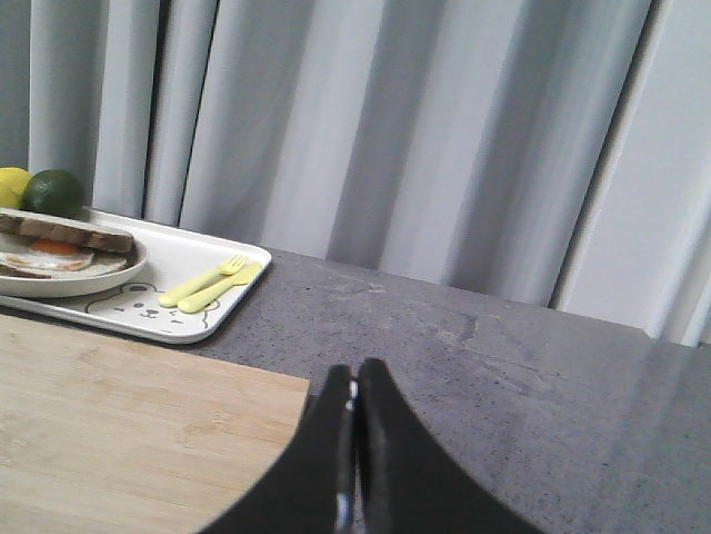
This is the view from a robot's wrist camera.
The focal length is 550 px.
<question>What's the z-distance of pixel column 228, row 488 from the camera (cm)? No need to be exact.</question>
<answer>~33 centimeters</answer>
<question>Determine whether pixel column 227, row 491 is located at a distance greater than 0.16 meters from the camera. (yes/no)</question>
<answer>yes</answer>
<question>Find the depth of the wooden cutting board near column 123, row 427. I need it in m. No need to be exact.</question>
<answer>~0.36 meters</answer>
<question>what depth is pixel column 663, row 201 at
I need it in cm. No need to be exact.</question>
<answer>~70 centimeters</answer>
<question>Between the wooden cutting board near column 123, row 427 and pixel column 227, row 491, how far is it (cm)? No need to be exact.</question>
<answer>~9 centimeters</answer>
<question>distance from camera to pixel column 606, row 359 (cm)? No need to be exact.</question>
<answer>~64 centimeters</answer>
